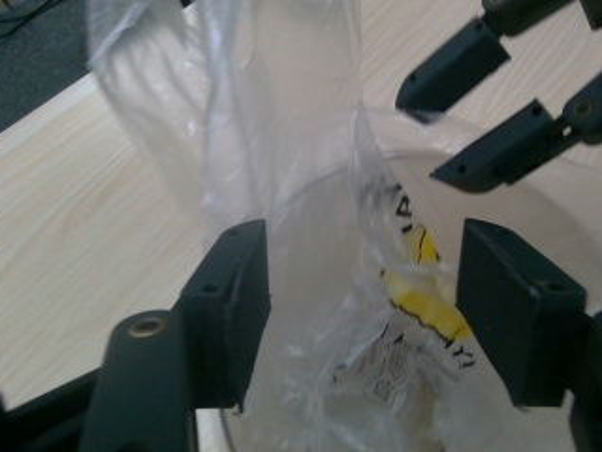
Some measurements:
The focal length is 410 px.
### Tell me the distance from the viewpoint to pixel (x=230, y=375).
A. 10 inches
B. 18 inches
C. 3 inches
D. 5 inches
C. 3 inches

### How far into the scene is pixel (x=533, y=300), counting from the camera? Roughly is fine.
3 inches.

### Tell me the distance between the camera and pixel (x=57, y=349).
A. 22 inches
B. 12 inches
B. 12 inches

### What's the distance to pixel (x=142, y=93) from the camera position?
A. 29 inches
B. 14 inches
B. 14 inches

### depth of pixel (x=535, y=64)
A. 16 inches
B. 8 inches
A. 16 inches

### What distance is pixel (x=593, y=211) from the camera at?
A. 24 inches
B. 13 inches
B. 13 inches

